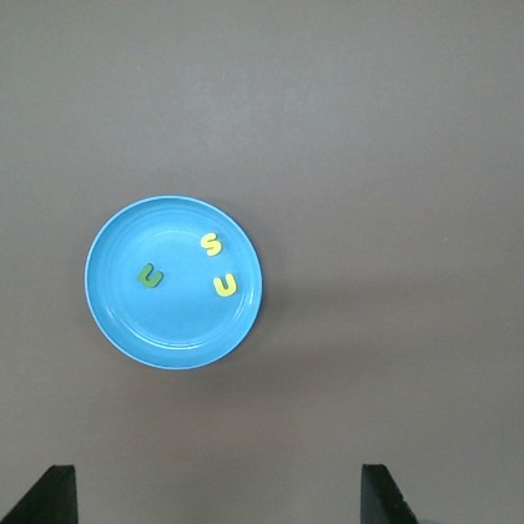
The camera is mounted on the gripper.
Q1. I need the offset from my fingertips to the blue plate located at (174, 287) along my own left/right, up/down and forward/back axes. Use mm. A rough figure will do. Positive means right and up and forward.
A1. [-79, +33, +397]

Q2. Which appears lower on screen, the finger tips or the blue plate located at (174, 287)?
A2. the finger tips

